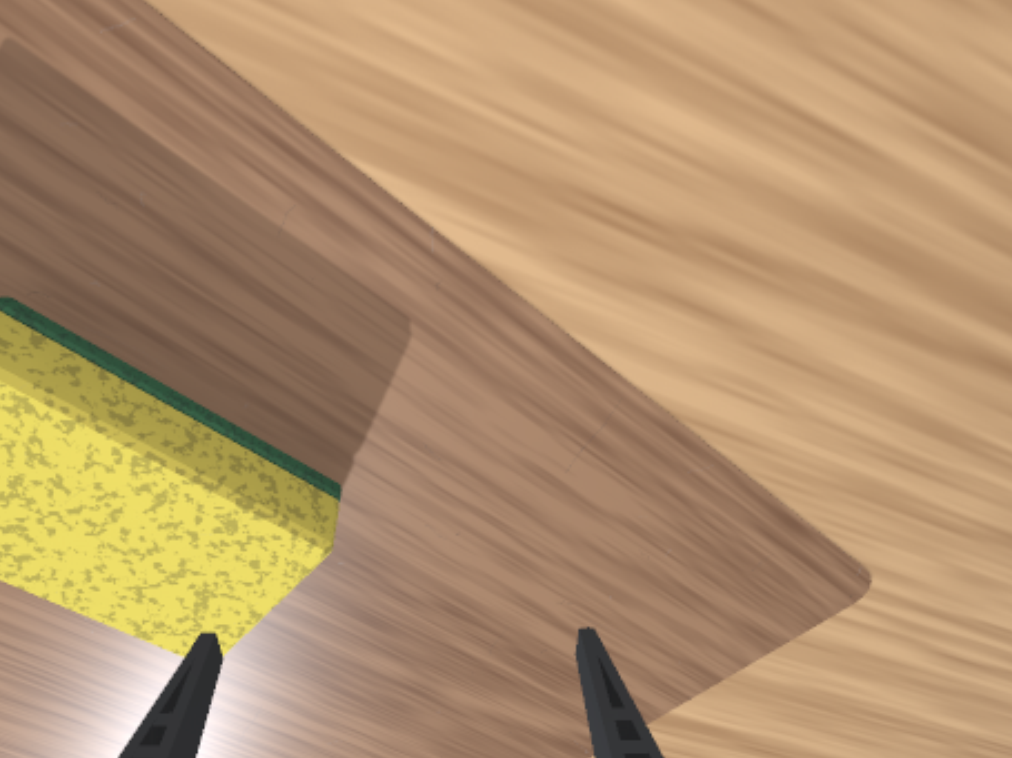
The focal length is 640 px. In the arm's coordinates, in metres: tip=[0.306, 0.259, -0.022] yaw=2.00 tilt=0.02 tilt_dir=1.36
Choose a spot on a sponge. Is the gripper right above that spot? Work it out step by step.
Sponge: pixel (96, 485)
Going straight down, the gripper lands at: (406, 428)
Offset right in the image ≈ -0.082 m
Offset up in the image ≈ 0.004 m
Image right, in the arm's axes = (cos(yaw), sin(yaw)) = (cos(2.00), sin(2.00)) = (-0.416, 0.909)
Image up, in the arm's axes = (-sin(yaw), cos(yaw)) = (-0.909, -0.416)
Move = offset right × image right + offset up × image up = -0.082 × (-0.416, 0.909) + 0.004 × (-0.909, -0.416) = (0.030, -0.076) m
Goal = tip + move = (0.306, 0.259) + (0.030, -0.076) = (0.336, 0.183) m
Length of the move = √(0.030² + (-0.076)²) = 0.082 m
Lined up (within 0.02 m)? 0.082 ≥ 0.02, so no
